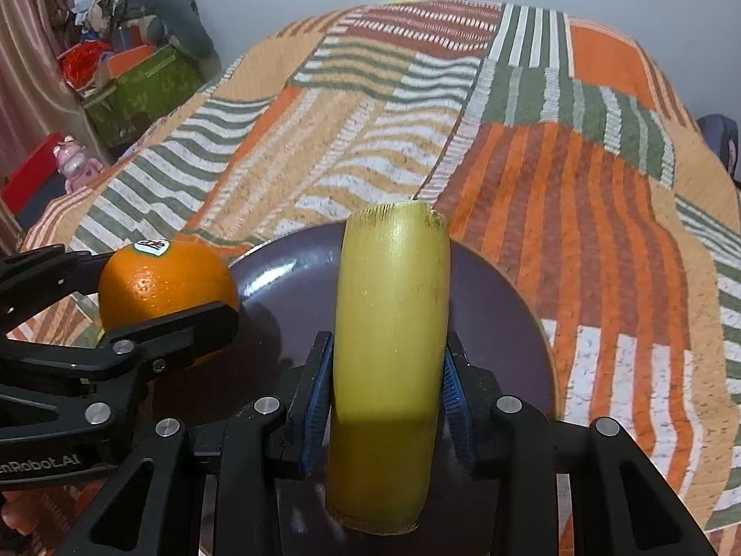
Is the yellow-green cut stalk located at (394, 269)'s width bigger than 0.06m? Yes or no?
No.
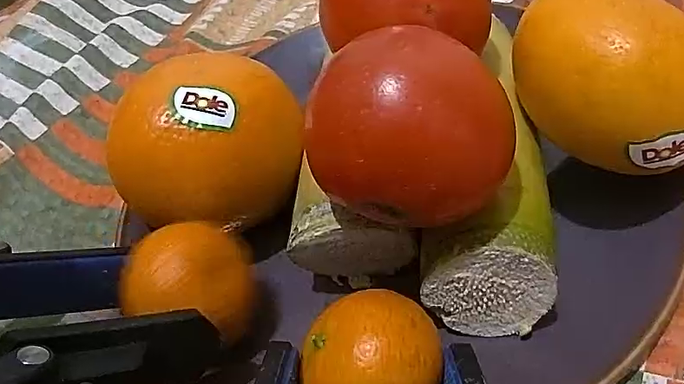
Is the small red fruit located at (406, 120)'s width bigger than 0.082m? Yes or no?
No.
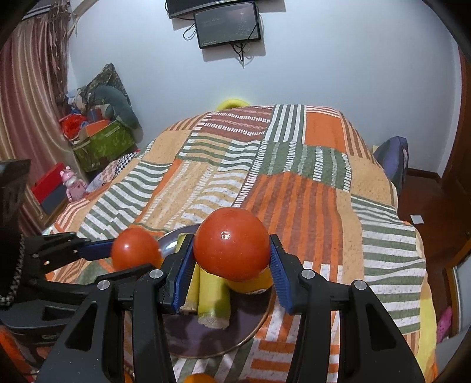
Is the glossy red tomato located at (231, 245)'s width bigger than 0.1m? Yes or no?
No.
